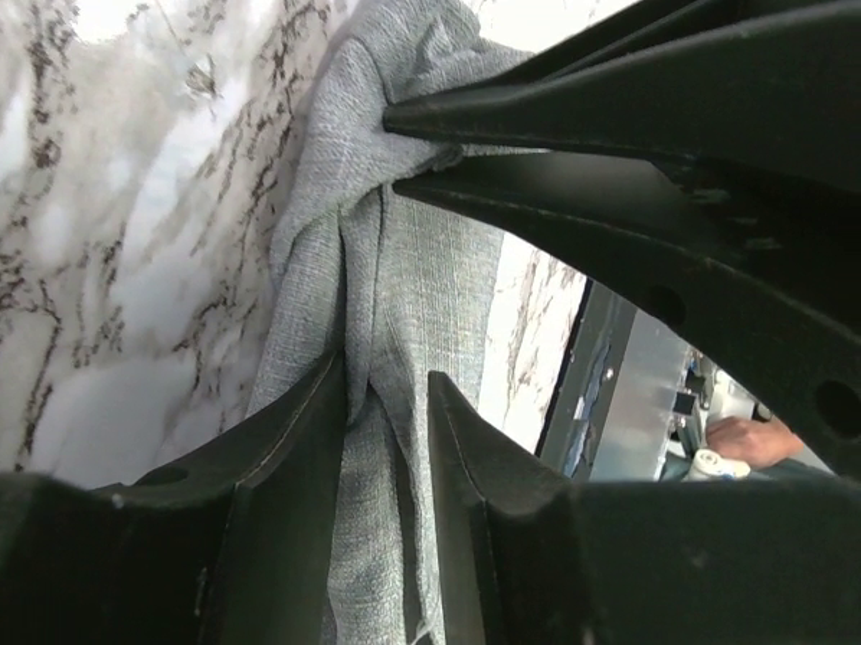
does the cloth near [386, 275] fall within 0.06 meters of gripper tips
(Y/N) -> Y
